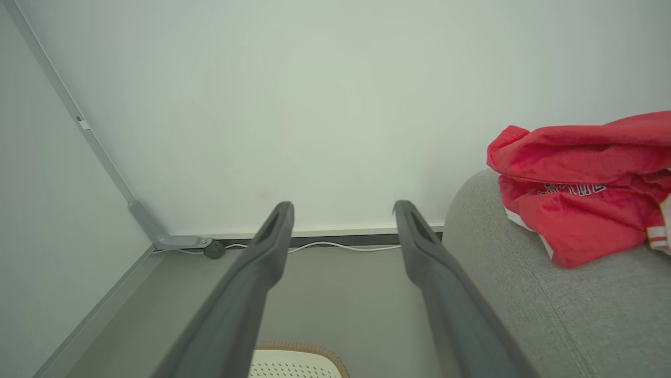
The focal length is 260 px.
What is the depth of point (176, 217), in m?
0.729
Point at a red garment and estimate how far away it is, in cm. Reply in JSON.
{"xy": [585, 177], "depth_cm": 21.3}
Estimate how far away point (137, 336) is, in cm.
56.2
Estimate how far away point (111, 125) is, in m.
0.589
